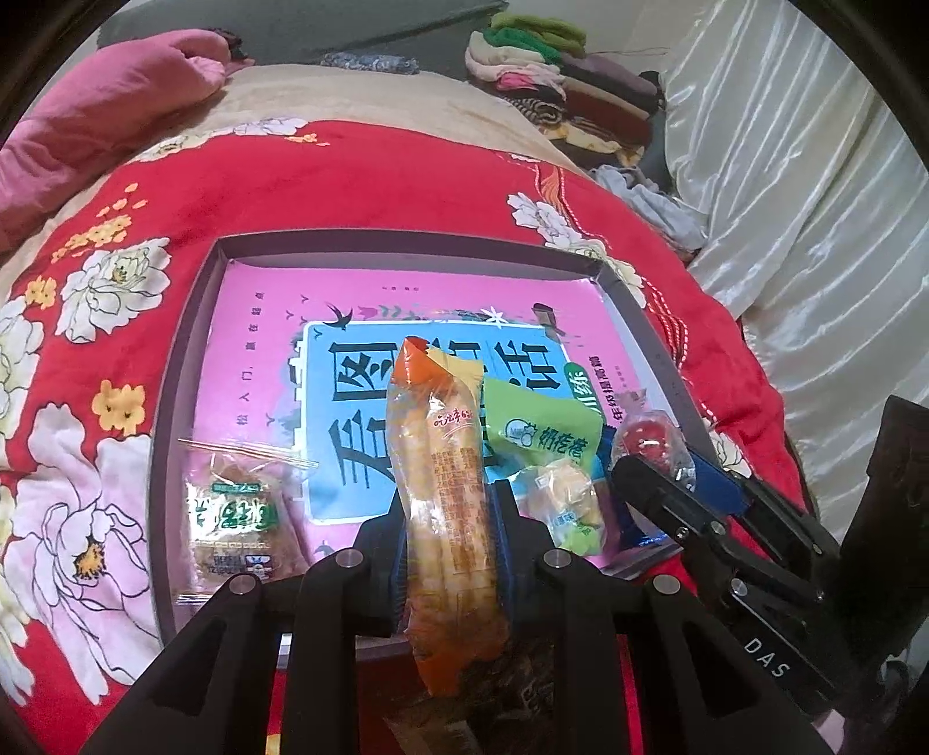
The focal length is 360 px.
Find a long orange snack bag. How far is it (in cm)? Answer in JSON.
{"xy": [434, 425], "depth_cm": 9.7}
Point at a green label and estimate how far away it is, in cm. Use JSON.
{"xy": [575, 373], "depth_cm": 23.2}
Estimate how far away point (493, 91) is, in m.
1.12
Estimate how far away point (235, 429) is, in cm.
14.9
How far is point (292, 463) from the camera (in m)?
0.15
